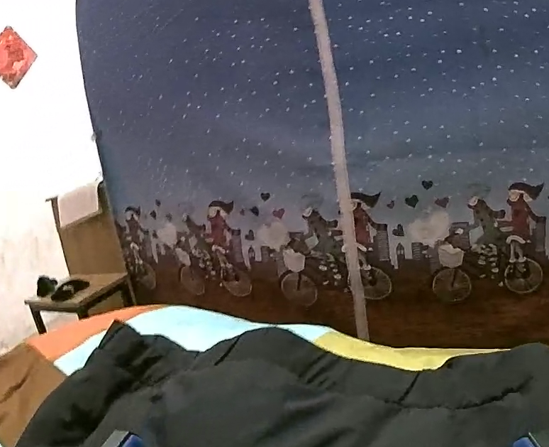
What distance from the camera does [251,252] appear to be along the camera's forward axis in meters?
1.118

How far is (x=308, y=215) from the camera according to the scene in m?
1.023

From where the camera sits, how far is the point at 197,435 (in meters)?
0.260

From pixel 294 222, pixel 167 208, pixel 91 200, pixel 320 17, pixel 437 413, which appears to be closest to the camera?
pixel 437 413

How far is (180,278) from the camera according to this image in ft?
4.186

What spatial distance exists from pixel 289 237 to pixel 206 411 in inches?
31.22

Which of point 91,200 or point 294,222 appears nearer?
point 294,222

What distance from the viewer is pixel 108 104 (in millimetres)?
1229

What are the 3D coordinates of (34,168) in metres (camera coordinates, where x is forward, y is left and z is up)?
(2.204, 1.362, 0.365)

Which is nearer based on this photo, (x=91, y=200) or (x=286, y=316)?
(x=286, y=316)

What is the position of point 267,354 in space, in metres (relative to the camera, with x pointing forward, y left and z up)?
(0.314, 0.006, -0.097)

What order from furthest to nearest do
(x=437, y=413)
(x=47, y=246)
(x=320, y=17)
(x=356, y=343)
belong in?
(x=47, y=246), (x=320, y=17), (x=356, y=343), (x=437, y=413)

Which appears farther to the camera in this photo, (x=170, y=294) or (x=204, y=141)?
(x=170, y=294)

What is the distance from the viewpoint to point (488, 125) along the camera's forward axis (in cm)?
83.3

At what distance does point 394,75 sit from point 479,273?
19.09 inches

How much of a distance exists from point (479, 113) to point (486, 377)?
2.299 feet

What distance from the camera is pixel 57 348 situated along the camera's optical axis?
0.595 metres

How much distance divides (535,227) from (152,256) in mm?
1067

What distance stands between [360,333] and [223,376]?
812 mm

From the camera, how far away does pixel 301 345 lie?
32.8cm

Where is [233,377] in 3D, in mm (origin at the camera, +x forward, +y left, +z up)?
(297, 31, -108)

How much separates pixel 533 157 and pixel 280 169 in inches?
22.54

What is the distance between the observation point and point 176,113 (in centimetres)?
112.4
